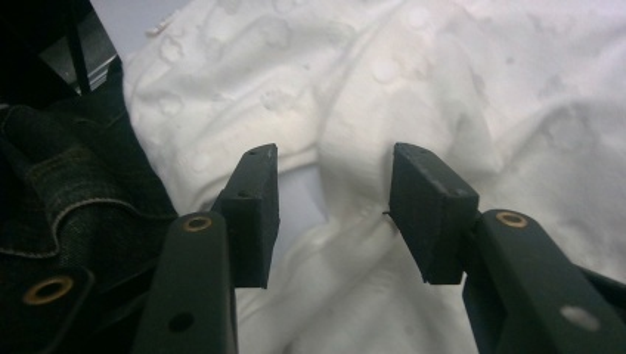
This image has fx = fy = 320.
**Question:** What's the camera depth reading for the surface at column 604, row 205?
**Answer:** 103 mm

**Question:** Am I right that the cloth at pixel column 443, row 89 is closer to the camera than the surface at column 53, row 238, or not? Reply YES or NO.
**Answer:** YES

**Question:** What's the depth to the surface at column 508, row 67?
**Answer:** 126 mm

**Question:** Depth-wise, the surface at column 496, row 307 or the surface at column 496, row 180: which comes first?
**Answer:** The surface at column 496, row 307

